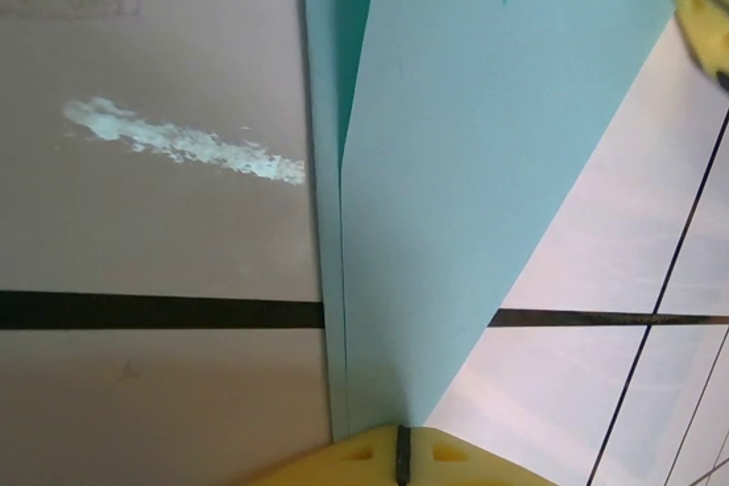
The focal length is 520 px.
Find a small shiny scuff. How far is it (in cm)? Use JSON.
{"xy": [111, 123], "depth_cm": 4.9}
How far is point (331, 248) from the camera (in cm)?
7.1
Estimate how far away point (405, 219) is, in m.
0.079
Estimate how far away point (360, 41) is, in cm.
6.4
